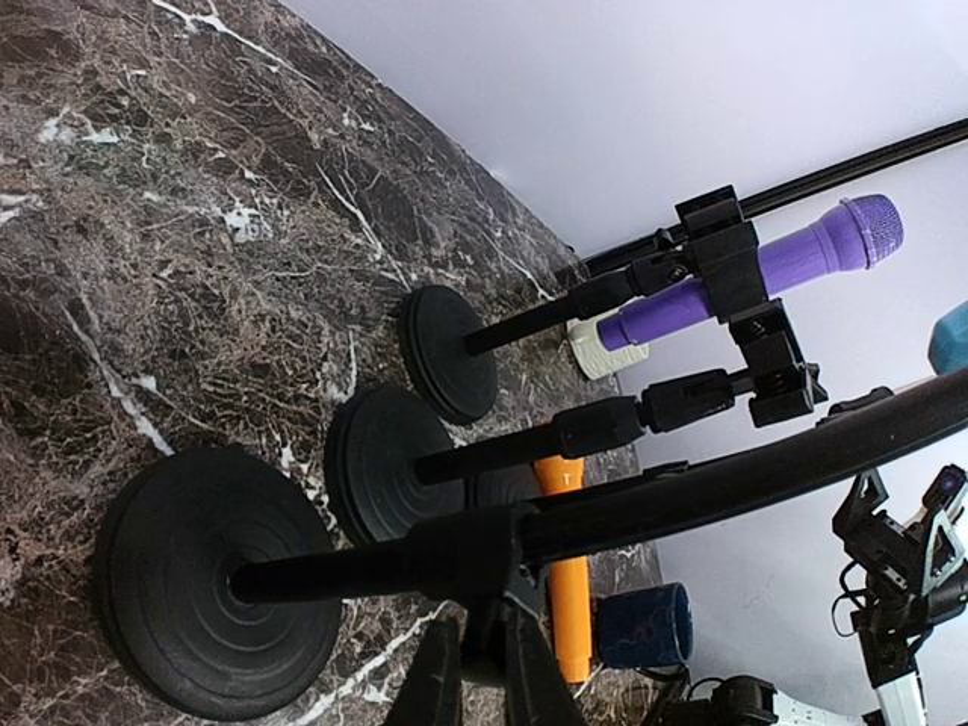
Q1. If you faced the camera, which of your ears, left or right, would be farther from the purple microphone at <862, 230>?
A1. right

Q2. If I put my fingers on the left side of the orange microphone at <560, 475>, from the camera's view, are they between the orange microphone at <560, 475> and the purple microphone at <862, 230>?
A2. no

Q3. Working up from the photo's lower edge, would the purple microphone at <862, 230> be met sooner than the orange microphone at <560, 475>?
A3. no

